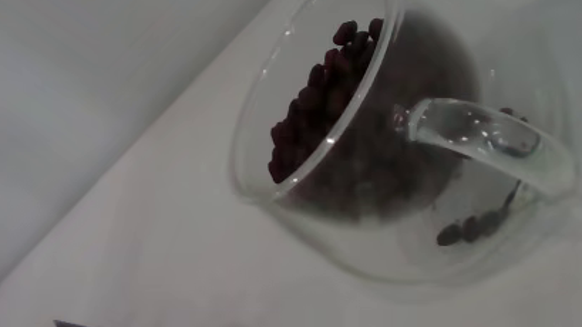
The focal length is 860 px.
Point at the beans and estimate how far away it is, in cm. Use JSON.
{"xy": [325, 93], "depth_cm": 29.8}
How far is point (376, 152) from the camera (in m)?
0.250
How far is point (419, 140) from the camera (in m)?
0.234
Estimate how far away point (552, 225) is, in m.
0.261
